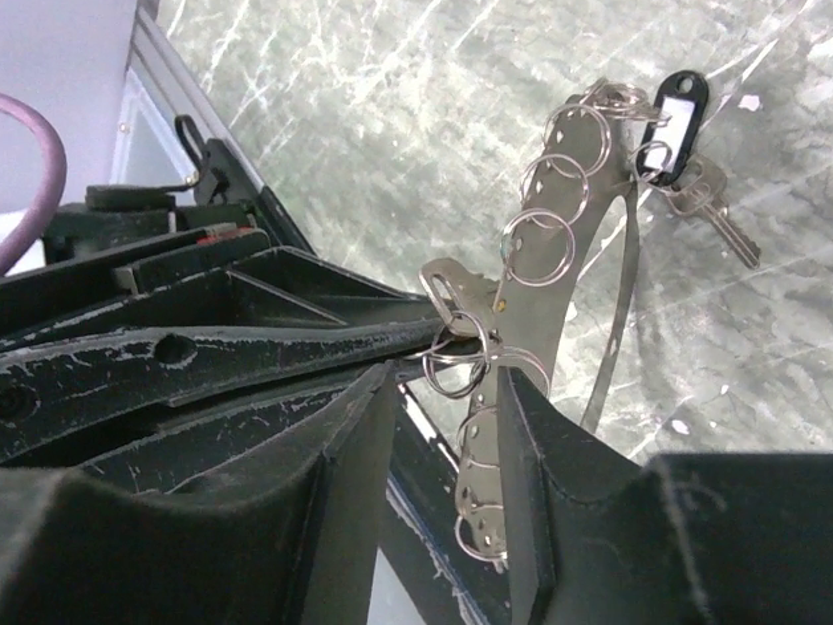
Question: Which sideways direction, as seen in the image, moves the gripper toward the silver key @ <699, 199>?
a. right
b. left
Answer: a. right

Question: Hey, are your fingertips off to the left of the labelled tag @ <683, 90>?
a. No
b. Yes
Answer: b. Yes

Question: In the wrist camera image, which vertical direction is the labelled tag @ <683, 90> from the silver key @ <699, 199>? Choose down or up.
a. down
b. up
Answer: b. up

